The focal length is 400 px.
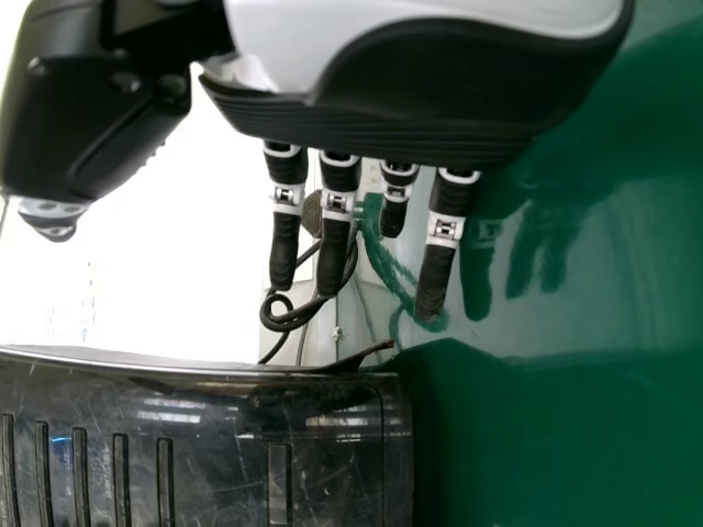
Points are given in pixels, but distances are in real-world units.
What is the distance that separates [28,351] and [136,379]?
0.179ft

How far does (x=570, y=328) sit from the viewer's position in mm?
71

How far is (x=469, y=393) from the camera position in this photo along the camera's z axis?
0.110 metres

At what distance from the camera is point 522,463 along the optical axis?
80 millimetres

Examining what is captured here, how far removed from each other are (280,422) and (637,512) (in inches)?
4.07

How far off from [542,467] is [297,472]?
0.075 m

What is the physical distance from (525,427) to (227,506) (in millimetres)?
92

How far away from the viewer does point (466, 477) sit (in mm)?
104

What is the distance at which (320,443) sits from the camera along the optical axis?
118 mm

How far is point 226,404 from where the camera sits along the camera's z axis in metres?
0.118

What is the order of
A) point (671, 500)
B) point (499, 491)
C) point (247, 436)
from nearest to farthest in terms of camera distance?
1. point (671, 500)
2. point (499, 491)
3. point (247, 436)

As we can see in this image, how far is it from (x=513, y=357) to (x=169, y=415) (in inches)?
4.17

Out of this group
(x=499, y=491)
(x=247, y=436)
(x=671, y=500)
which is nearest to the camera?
(x=671, y=500)

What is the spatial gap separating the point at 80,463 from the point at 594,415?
5.83 inches

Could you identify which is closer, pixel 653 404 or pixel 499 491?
pixel 653 404

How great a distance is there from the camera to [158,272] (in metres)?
0.596

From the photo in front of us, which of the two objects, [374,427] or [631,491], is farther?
[374,427]

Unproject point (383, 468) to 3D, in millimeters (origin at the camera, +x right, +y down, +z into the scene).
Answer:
(5, 75, 117)

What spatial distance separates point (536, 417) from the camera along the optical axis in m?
0.078

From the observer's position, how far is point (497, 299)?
10.0 cm

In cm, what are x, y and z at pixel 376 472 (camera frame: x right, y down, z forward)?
(0.3, 7.6, 11.6)

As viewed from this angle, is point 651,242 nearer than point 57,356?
Yes

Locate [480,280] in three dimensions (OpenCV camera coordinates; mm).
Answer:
(31, 12, 109)
